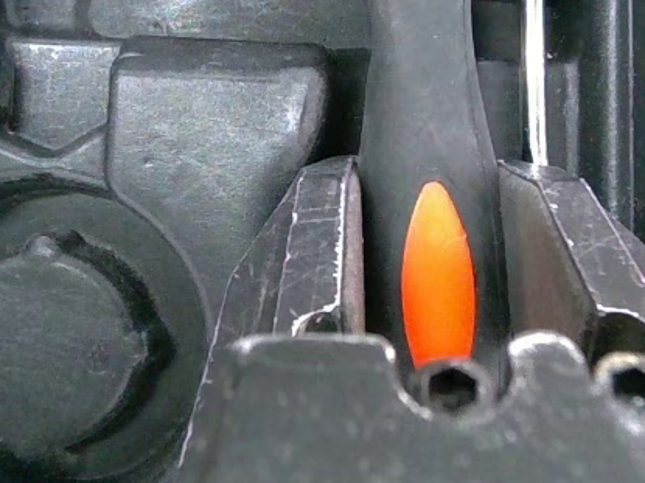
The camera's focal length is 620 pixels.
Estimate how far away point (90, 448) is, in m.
0.10
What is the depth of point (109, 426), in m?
0.10
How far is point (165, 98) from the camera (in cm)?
9.6
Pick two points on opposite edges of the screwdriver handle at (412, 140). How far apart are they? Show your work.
Real span ≈ 1.9 cm
Opposite edges: (363, 144), (488, 136)
Apparent span = √((488 - 363)² + (144 - 136)²) = 125 px
